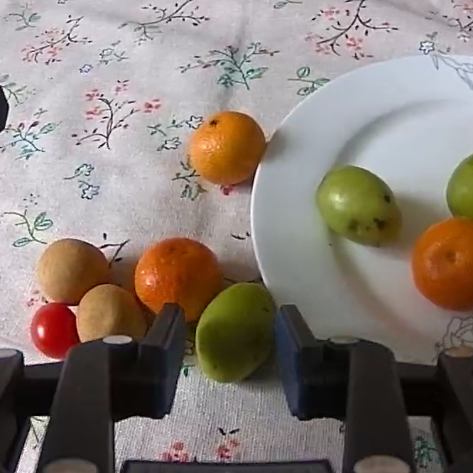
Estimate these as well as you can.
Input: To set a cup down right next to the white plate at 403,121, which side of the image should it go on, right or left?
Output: right
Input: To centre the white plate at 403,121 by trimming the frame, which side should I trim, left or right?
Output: left
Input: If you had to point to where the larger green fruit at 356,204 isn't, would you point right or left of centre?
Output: left
